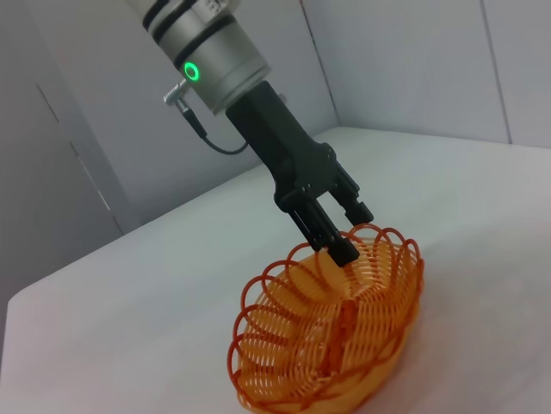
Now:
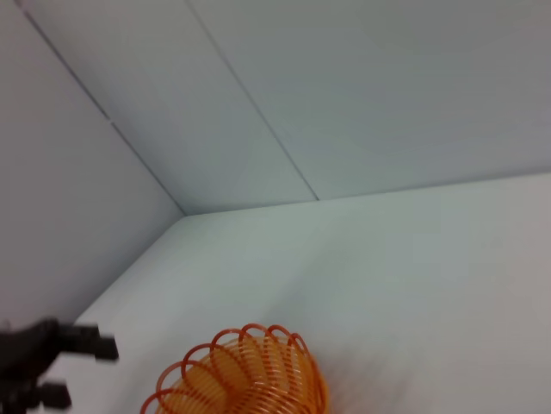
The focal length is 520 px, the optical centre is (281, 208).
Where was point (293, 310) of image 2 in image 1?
[461, 242]
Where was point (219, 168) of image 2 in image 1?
[403, 82]
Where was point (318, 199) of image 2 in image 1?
[510, 143]
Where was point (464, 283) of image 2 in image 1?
out of view
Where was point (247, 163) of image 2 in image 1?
[441, 83]
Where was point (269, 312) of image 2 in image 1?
[431, 236]
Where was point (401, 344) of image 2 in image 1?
out of view
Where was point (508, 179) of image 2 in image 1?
out of view
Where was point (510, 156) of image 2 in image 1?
out of view
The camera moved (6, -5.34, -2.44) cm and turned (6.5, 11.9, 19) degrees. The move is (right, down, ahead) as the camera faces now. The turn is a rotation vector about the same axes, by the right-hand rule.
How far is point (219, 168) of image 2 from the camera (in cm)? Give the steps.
In image 1: (403, 82)
Lens distortion: small
Corrected for the turn = (403, 82) rotated by (-6.5, -11.9, -19) degrees = (257, 130)
Disparity in x = 257 - 219 = 38 px
Pixels from centre = 257 - 281 = -24 px
Depth = (focal length * move right - pixels from centre * move ahead) / disparity = (520 * 6 - (-24) * (-2.44)) / 38 = (3120 - 58.56) / 38 = 3061.44 / 38 = 80.6 cm
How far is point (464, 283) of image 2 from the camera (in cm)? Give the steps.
In image 1: out of view, so can't triangulate
Depth by eye: about 38.7 cm
